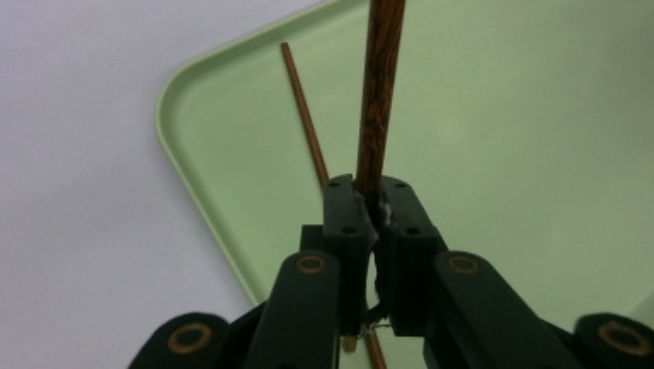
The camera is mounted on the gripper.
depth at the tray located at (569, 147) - 24 cm
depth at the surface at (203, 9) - 21 cm
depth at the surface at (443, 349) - 7 cm
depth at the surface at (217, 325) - 6 cm
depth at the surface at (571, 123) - 24 cm
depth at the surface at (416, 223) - 8 cm
